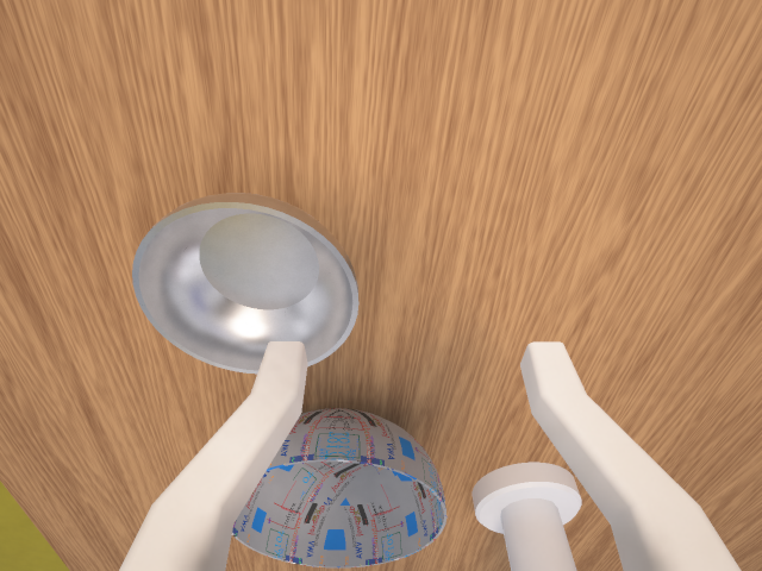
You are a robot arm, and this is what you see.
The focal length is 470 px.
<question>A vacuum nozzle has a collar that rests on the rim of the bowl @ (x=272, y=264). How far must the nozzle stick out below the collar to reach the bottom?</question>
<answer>1.2 inches.</answer>
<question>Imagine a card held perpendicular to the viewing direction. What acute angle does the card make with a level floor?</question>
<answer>38°.</answer>
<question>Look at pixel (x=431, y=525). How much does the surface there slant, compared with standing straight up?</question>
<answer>3°.</answer>
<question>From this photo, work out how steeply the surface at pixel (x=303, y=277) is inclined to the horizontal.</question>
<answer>0°.</answer>
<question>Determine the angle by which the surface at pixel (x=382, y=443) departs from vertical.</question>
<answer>8°.</answer>
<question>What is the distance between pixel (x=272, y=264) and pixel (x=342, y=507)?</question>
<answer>9.4 inches.</answer>
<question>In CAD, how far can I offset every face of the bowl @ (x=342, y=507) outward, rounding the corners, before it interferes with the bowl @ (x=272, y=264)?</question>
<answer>1.9 inches.</answer>
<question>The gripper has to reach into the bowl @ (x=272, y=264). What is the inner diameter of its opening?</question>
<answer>4.1 inches.</answer>
